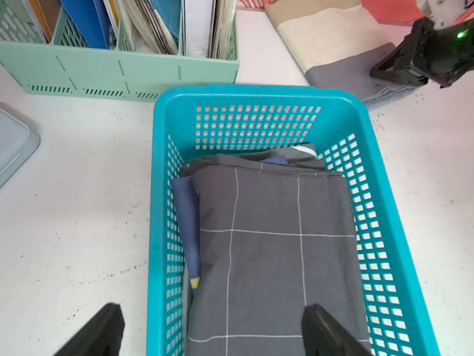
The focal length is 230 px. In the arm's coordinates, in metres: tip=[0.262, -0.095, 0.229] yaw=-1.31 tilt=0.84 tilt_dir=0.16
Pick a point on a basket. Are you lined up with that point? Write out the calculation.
Basket: at (258, 92)
Going straight down, the gripper lands at: (195, 297)
Gap right in the image ≈ 0.070 m
Gap up in the image ≈ 0.213 m
Image right, in the arm's axes = (cos(yaw), sin(yaw)) = (cos(-1.31), sin(-1.31)) = (0.258, -0.966)
Image up, in the arm's axes = (-sin(yaw), cos(yaw)) = (0.966, 0.258)
Move = gap right × image right + gap up × image up = 0.070 × (0.258, -0.966) + 0.213 × (0.966, 0.258) = (0.224, -0.013) m
Target = tip + move = (0.262, -0.095) + (0.224, -0.013) = (0.486, -0.108) m
Length of the move = √(0.224² + (-0.013)²) = 0.224 m
Lined up (within 0.02 m)? 0.224 ≥ 0.02, so no
